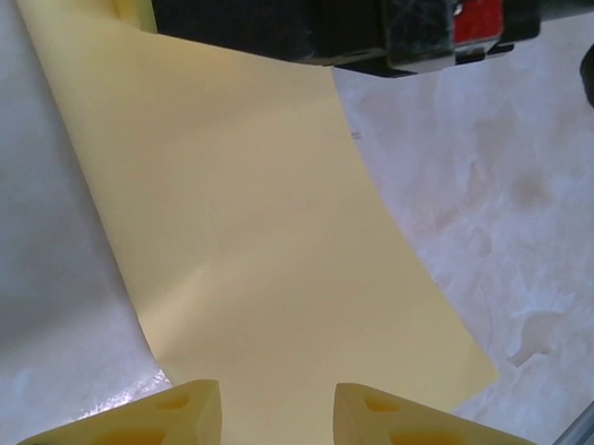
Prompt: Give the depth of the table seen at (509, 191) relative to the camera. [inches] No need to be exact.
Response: 9in

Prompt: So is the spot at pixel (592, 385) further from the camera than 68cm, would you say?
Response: no

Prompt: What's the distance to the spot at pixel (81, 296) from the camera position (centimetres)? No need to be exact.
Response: 12cm

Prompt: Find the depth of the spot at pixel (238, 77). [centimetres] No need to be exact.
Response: 14cm

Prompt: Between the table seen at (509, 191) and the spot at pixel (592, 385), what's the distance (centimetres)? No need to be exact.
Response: 15cm

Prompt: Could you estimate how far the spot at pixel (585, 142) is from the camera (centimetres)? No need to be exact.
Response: 25cm

